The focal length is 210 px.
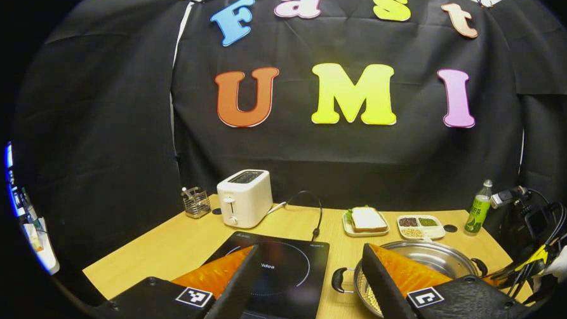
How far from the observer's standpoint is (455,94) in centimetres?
54.5

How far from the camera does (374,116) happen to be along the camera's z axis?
67.8 cm

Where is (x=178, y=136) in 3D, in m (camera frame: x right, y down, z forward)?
(-0.509, -0.121, 0.881)

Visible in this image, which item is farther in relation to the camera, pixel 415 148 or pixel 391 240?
pixel 415 148

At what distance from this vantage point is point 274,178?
2.707 ft

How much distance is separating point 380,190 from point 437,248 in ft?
1.371

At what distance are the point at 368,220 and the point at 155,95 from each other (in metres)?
1.004

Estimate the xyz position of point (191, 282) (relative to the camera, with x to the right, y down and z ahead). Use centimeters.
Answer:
(-5.5, 7.6, 8.5)

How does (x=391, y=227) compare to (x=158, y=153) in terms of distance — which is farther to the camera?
(x=158, y=153)

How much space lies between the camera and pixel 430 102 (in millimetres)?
594

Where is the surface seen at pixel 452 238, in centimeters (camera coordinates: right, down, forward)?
(46.8, 26.2, 38.5)

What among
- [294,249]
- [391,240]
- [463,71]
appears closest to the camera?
[294,249]

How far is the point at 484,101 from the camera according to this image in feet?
1.616

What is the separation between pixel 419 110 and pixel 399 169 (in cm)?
27.0

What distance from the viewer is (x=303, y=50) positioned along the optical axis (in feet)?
2.343

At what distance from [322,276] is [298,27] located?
3.210ft

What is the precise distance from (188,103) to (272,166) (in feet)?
1.771

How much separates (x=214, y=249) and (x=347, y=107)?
0.685 m

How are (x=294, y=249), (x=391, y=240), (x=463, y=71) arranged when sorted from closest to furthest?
(x=294, y=249) < (x=391, y=240) < (x=463, y=71)

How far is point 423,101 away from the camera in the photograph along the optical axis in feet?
1.987

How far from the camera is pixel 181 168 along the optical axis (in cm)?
90.7

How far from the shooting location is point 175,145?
0.882 m
